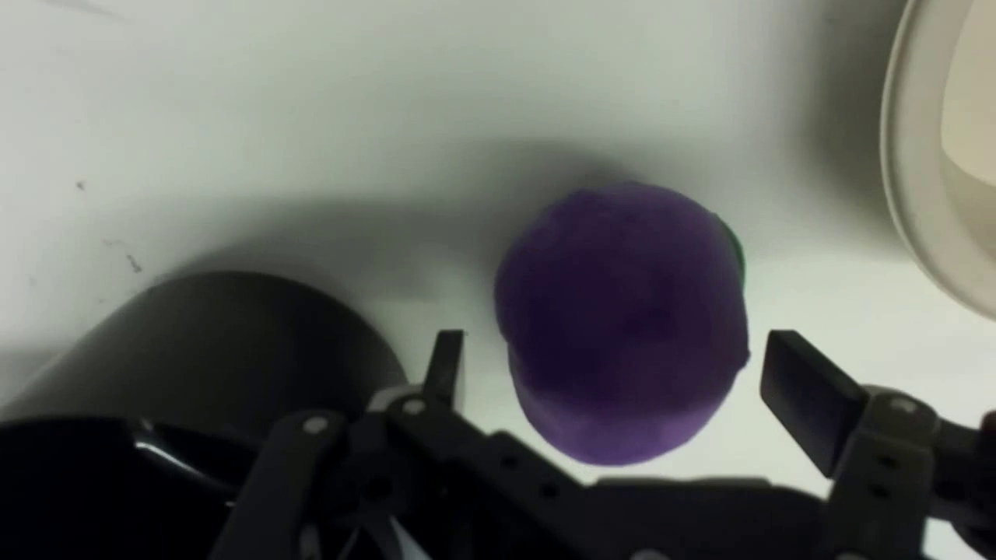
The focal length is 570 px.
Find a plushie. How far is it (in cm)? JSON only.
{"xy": [622, 327], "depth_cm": 13.3}
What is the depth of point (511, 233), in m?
0.19
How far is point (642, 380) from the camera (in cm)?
13.5
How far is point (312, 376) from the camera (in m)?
0.15
